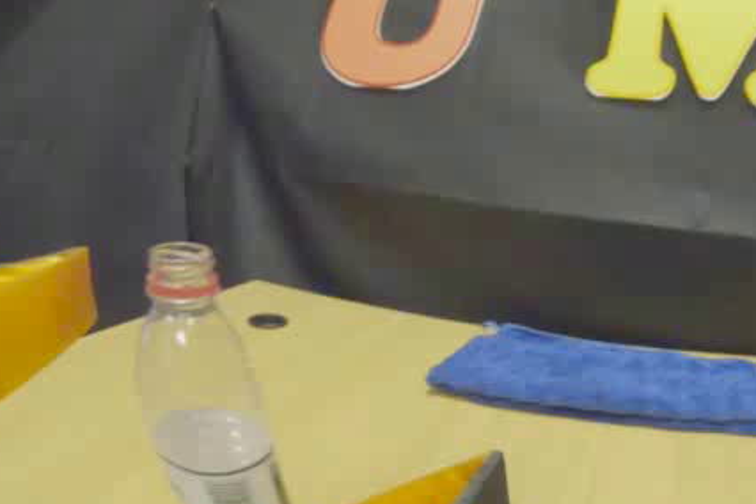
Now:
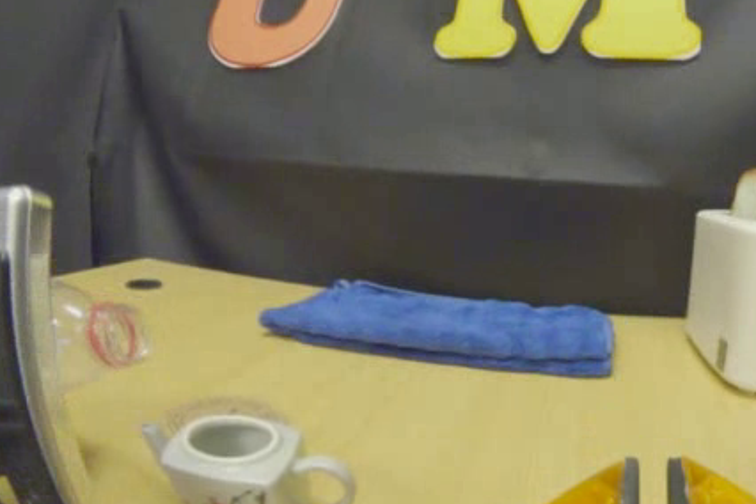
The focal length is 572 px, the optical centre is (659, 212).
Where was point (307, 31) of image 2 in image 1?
[439, 53]
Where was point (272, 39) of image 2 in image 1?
[397, 59]
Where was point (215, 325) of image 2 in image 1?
[373, 382]
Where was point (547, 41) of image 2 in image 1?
[709, 88]
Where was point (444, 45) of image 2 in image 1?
[597, 82]
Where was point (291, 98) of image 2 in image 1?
[423, 125]
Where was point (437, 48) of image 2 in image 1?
[589, 85]
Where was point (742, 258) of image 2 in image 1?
out of view
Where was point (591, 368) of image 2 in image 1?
out of view
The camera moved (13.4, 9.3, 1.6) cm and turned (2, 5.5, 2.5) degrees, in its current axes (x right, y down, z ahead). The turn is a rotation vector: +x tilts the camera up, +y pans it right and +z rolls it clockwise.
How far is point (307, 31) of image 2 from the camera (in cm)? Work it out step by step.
In image 1: (439, 53)
Lens distortion: too large to triangulate
Depth ≈ 71.5 cm
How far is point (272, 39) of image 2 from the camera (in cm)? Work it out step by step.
In image 1: (397, 59)
Lens distortion: too large to triangulate
Depth ≈ 70.9 cm
